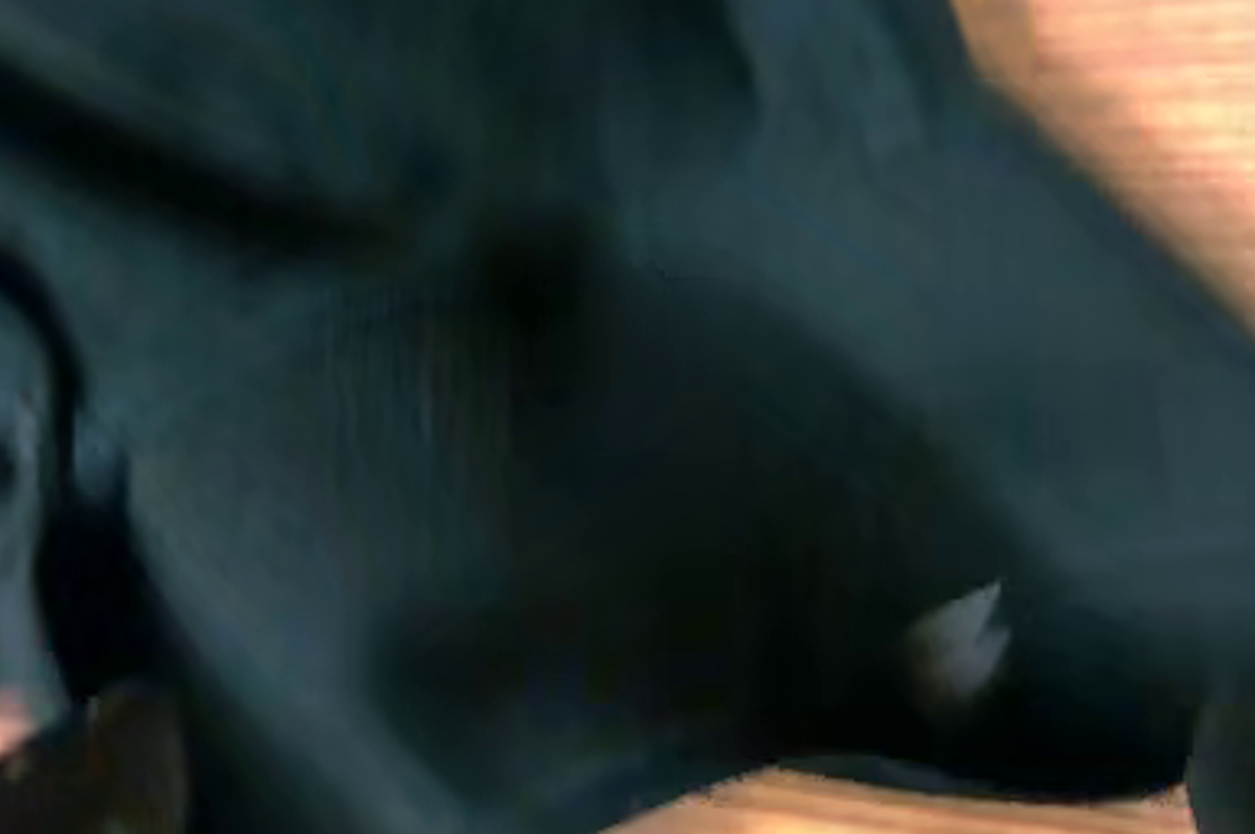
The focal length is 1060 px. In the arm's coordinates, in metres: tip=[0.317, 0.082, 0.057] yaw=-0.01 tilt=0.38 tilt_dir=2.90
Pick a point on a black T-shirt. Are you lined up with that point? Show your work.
Black T-shirt: pixel (422, 320)
Spot straight below the gripper: (876, 453)
Offset right in the picture ≈ -0.068 m
Offset up in the picture ≈ 0.014 m
Picture right, in the arm's axes = (cos(yaw), sin(yaw)) = (cos(-0.01), sin(-0.01)) = (1.000, -0.010)
Picture up, in the arm's axes = (-sin(yaw), cos(yaw)) = (0.010, 1.000)
Move = offset right * picture right + offset up * picture up = -0.068 * (1.000, -0.010) + 0.014 * (0.010, 1.000) = (-0.068, 0.015) m
Goal = tip + move = (0.317, 0.082) + (-0.068, 0.015) = (0.249, 0.097) m
Distance to move = sqrt((-0.068)^2 + 0.015^2) = 0.070 m
Lined up (within 0.02 m)? 0.070 >= 0.02, so no
